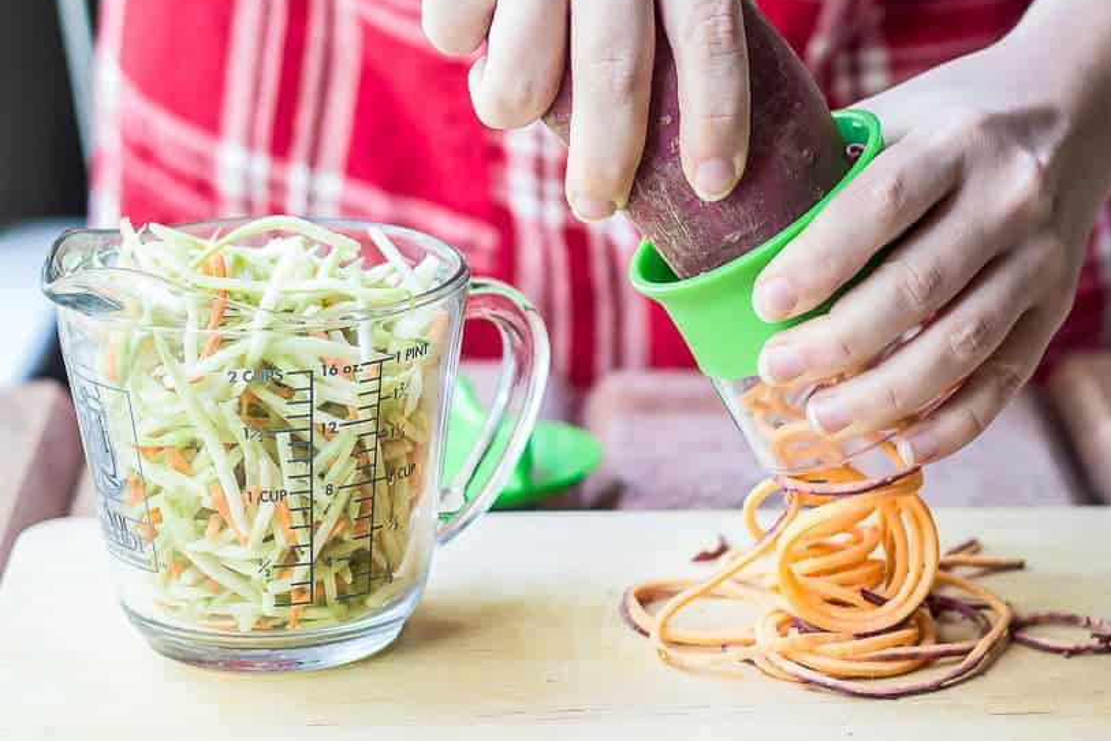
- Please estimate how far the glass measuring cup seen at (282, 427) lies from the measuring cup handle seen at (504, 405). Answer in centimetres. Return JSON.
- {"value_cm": 9.7}
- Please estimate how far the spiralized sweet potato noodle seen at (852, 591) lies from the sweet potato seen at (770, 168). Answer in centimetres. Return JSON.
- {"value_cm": 15.6}
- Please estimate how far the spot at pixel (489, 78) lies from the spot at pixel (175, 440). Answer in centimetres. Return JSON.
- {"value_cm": 13.6}
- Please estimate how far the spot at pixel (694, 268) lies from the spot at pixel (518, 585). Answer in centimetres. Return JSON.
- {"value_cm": 14.3}
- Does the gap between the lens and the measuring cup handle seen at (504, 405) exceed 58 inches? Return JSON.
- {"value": false}
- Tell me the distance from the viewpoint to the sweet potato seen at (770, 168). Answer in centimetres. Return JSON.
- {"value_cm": 74.4}
